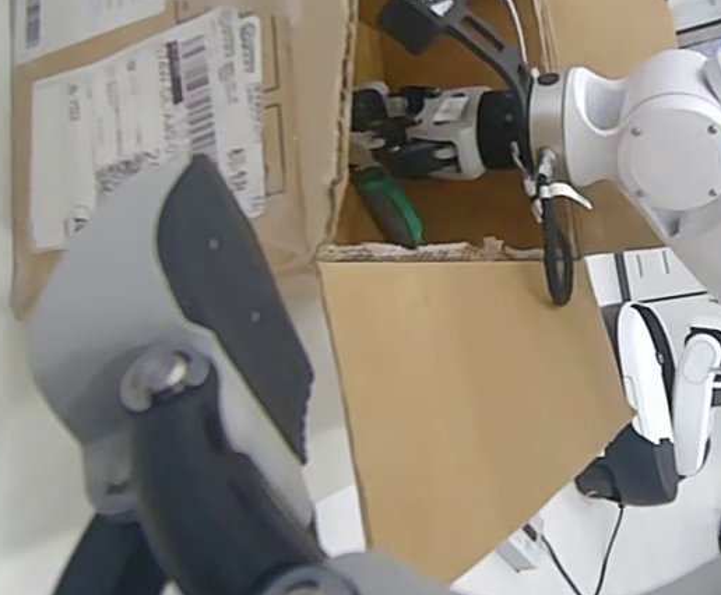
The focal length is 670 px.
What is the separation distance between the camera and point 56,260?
316mm

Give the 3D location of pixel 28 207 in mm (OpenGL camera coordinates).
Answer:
(-140, 40, -328)

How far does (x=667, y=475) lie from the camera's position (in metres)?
2.298

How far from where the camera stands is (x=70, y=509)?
1.102 ft

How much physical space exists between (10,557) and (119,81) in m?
0.191

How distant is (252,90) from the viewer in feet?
0.824

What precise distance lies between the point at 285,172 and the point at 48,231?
0.130 meters

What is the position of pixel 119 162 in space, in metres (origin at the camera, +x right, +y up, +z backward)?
(-0.095, 0.055, -0.293)

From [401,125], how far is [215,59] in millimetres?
218

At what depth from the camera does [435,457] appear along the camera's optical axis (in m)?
0.268

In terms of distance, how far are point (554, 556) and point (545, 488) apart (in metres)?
2.213

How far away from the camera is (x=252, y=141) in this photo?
0.824ft

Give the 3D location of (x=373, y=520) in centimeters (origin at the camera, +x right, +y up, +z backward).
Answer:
(0.5, -7.1, -23.6)

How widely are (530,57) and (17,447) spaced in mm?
388

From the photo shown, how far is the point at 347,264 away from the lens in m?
0.252

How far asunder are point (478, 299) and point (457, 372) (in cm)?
4.5

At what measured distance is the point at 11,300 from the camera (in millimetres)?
325

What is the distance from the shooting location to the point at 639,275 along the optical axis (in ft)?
10.755
